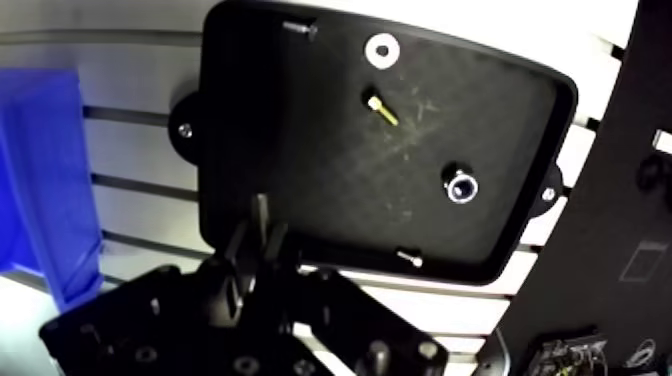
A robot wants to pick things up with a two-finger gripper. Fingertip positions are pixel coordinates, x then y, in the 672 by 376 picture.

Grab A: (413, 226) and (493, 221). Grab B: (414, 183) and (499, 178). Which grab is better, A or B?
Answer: B

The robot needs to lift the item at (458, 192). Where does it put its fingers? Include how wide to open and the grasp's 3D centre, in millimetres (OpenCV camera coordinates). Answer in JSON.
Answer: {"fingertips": [[427, 195], [488, 165]], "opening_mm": 41, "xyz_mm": [74, -11, 216]}

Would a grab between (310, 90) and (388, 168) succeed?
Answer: No

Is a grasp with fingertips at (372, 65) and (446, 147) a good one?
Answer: No

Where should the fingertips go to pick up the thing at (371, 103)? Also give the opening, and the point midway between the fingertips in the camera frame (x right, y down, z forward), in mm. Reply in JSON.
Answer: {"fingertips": [[358, 123], [402, 91]], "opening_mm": 29, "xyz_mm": [25, -48, 197]}

